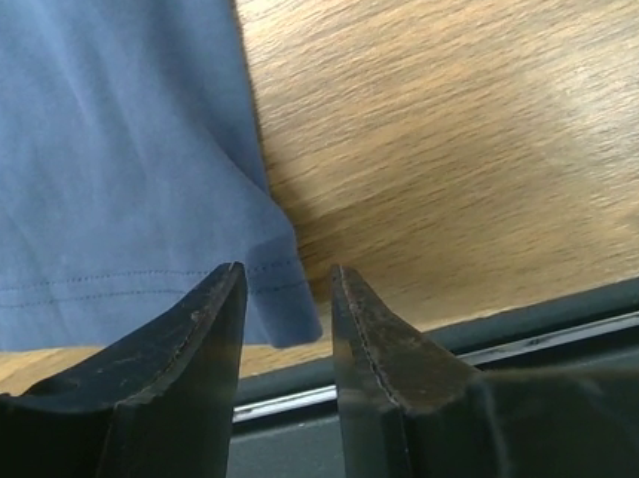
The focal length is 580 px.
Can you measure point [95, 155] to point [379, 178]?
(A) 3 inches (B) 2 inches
A

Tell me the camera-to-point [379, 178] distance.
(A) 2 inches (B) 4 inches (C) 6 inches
C

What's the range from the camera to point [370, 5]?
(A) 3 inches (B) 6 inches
B

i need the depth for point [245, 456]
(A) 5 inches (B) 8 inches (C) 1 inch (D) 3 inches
B

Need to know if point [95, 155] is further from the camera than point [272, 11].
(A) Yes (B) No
A

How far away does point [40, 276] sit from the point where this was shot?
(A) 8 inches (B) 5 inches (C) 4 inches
A

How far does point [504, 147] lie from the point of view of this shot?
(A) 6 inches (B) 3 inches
A

